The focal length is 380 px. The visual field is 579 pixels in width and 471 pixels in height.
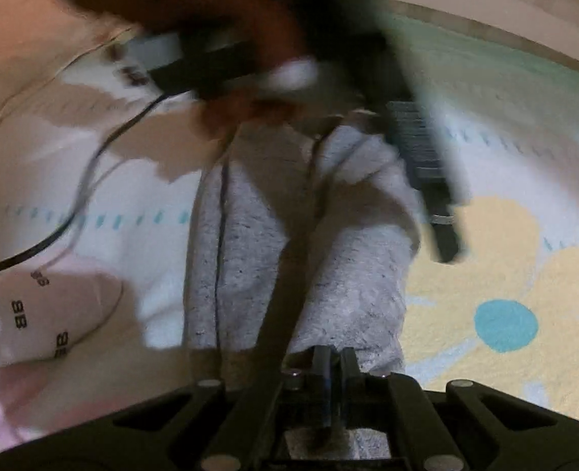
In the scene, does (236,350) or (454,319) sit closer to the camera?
(236,350)

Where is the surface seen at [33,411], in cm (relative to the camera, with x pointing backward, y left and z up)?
(-17.2, 16.0, -9.9)

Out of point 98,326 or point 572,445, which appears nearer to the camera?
point 572,445

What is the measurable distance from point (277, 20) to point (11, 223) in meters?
0.276

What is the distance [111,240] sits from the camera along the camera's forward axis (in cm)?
26.5

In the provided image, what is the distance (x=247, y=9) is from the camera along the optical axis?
159 millimetres

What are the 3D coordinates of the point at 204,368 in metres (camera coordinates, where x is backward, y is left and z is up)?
(-0.181, 0.045, -0.067)

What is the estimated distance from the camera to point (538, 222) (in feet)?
0.981

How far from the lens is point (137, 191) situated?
0.984 feet

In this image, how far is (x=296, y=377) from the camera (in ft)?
0.323

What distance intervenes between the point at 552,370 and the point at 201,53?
0.299 m

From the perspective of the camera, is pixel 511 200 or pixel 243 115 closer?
pixel 243 115

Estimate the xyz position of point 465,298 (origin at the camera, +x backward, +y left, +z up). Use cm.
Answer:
(-24.4, -12.4, -4.3)

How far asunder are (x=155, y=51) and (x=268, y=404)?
193 mm

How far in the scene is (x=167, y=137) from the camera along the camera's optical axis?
352mm

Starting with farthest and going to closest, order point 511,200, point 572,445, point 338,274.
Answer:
point 511,200 > point 338,274 > point 572,445

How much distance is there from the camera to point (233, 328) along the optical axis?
0.186m

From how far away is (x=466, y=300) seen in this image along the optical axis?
24.3 cm

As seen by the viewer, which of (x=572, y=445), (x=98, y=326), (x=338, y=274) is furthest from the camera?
(x=98, y=326)

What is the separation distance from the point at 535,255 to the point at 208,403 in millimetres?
300

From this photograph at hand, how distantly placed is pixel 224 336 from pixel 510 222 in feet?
0.865

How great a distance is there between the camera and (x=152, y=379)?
0.637ft

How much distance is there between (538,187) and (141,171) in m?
0.391
